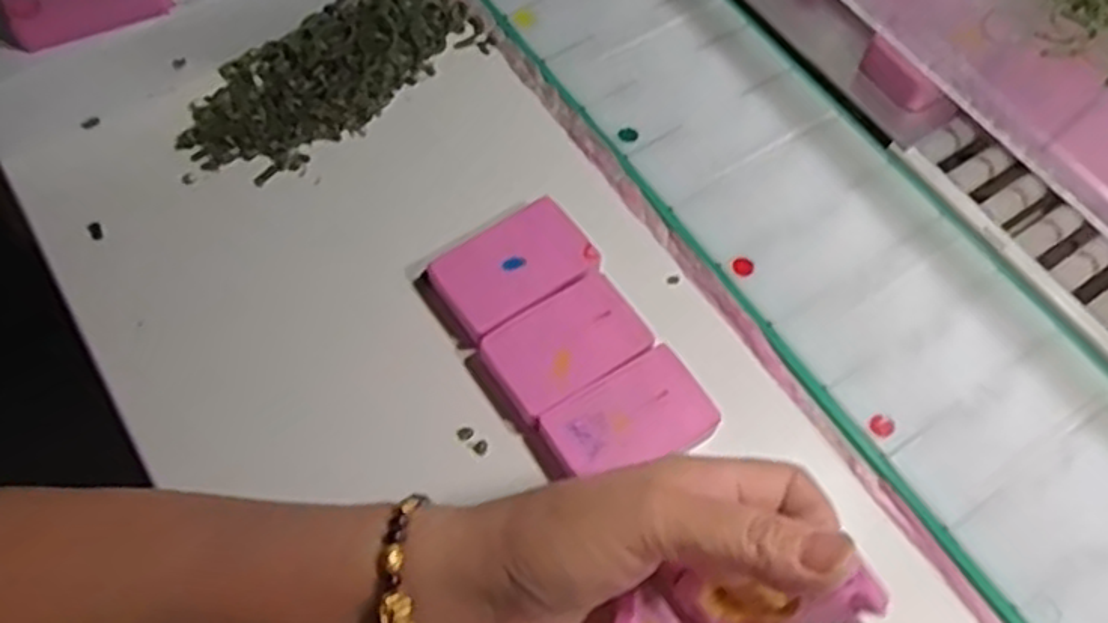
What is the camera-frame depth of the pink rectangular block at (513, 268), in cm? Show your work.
Edges: (447, 307), (579, 227)
True size across the line of sight ~ 7.3 cm
Size in the image = sqrt((579 - 447)**2 + (307 - 227)**2) = 154 px
Focal length ~ 900 px
Distance from the camera = focal length * true size / size in the image = 900 * 7.3 / 154 = 42.7 cm
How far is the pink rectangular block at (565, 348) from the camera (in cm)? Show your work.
Edges: (498, 385), (628, 303)
True size across the line of sight ~ 6.9 cm
Size in the image = sqrt((628 - 498)**2 + (385 - 303)**2) = 154 px
Distance from the camera = focal length * true size / size in the image = 900 * 6.9 / 154 = 40.3 cm
